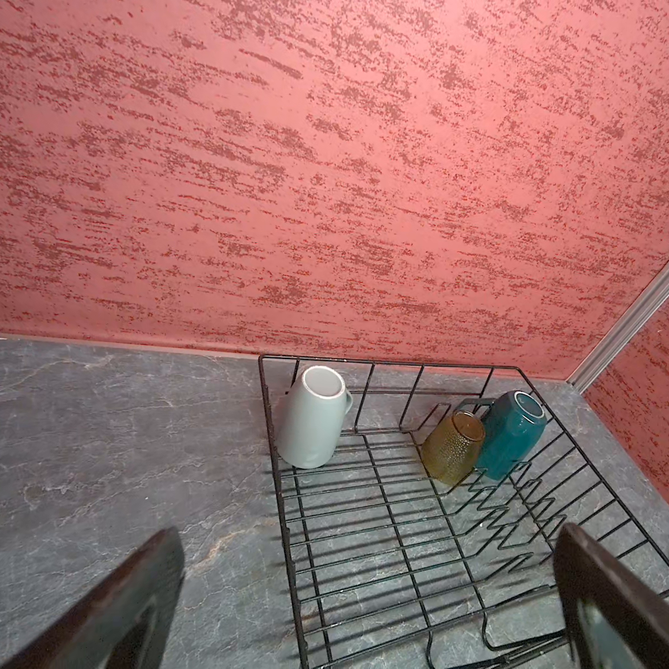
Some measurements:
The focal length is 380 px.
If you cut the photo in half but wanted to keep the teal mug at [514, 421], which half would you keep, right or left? Right.
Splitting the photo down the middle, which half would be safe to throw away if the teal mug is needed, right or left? Left.
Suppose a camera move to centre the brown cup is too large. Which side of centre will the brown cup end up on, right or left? Left.
